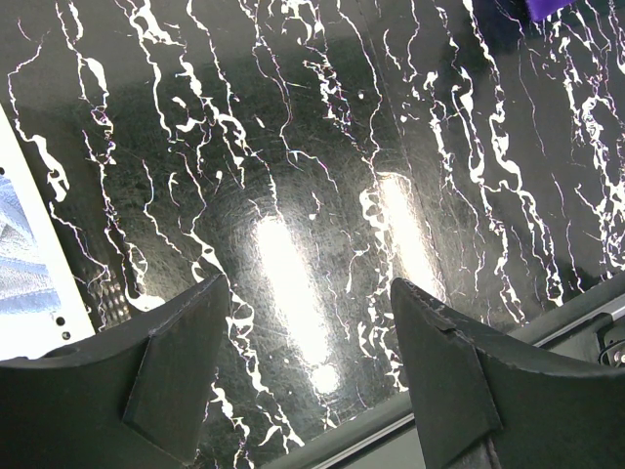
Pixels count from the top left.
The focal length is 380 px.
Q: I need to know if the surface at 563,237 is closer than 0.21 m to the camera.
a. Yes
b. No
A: b
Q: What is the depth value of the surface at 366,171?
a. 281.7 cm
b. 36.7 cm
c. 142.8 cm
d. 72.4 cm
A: b
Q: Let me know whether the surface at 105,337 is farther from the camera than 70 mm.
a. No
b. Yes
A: b
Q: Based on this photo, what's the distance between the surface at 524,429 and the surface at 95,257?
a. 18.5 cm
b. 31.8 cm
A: b
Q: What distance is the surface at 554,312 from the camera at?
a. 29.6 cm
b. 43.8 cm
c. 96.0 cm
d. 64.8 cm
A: b
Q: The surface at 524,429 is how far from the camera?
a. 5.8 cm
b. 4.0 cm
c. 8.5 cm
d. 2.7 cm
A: a
